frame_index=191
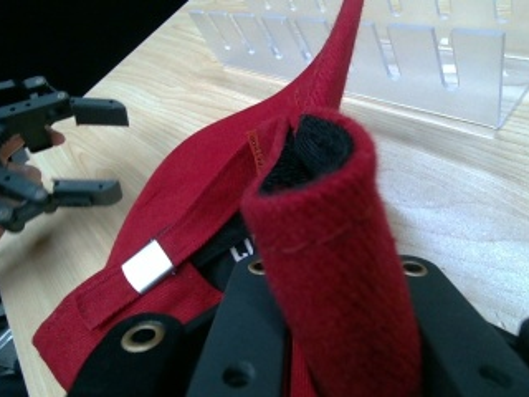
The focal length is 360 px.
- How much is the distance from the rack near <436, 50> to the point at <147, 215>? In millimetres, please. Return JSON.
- {"result_mm": 234}
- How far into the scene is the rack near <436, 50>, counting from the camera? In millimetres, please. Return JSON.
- {"result_mm": 193}
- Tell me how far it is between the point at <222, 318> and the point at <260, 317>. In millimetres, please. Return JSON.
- {"result_mm": 7}
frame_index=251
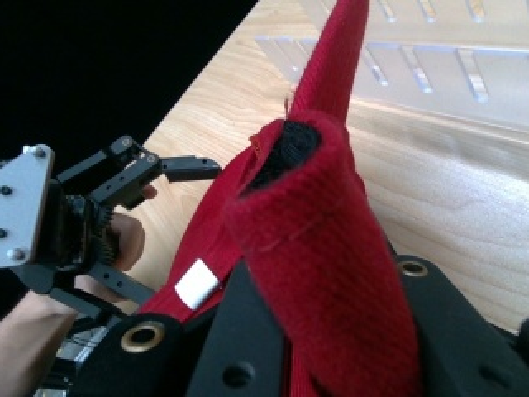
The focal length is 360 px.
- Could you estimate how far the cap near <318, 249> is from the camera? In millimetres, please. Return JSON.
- {"result_mm": 52}
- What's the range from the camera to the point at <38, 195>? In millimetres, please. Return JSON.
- {"result_mm": 194}
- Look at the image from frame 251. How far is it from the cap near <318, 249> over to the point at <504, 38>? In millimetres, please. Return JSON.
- {"result_mm": 282}
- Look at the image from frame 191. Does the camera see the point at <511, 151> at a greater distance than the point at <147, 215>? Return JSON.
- {"result": false}
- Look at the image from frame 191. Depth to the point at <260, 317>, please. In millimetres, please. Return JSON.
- {"result_mm": 65}
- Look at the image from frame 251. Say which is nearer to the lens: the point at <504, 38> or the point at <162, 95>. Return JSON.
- {"result": "point at <504, 38>"}
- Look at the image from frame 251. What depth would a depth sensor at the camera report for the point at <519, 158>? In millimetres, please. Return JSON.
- {"result_mm": 206}
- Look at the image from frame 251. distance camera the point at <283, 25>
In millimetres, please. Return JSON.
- {"result_mm": 475}
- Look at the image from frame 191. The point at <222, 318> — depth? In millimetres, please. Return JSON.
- {"result_mm": 65}
